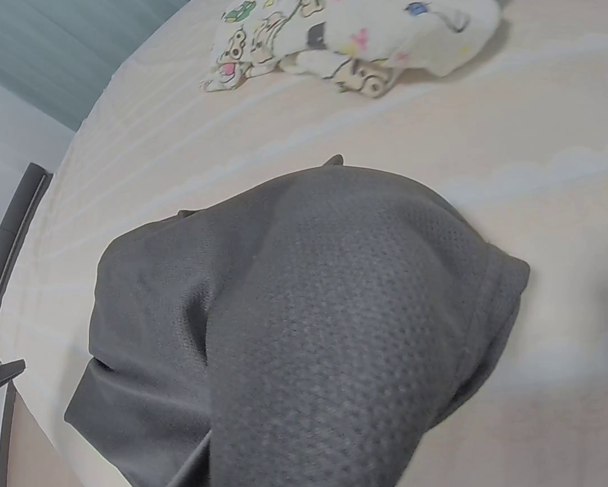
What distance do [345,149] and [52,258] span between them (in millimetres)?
625

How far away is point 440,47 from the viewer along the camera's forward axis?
13.0cm

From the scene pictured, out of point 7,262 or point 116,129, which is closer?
point 116,129

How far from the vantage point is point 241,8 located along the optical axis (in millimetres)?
296

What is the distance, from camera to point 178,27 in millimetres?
719

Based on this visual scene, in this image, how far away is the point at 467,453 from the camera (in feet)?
0.286

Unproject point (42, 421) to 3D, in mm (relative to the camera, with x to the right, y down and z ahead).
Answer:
(-357, 252, 268)

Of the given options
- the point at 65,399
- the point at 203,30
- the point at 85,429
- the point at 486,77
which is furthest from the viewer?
the point at 203,30

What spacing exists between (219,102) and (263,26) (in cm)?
10.0

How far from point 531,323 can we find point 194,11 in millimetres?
1033

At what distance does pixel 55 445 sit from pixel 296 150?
42.9 centimetres

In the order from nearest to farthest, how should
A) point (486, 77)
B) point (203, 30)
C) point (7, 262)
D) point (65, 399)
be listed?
1. point (486, 77)
2. point (65, 399)
3. point (203, 30)
4. point (7, 262)

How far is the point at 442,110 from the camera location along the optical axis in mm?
150

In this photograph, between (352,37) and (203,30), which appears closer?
(352,37)

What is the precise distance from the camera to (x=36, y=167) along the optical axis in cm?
175.2

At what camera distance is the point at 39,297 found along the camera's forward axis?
0.435m

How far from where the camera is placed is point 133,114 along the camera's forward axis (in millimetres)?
510

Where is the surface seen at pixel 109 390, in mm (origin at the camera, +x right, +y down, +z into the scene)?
(-151, 117, 184)

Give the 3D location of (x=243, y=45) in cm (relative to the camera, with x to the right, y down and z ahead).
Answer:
(-5.6, -19.8, 25.3)

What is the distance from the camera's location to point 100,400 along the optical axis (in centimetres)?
18.8

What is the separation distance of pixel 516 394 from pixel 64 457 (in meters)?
0.409

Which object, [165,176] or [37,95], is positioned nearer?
[165,176]

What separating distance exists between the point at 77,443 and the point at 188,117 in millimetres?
395
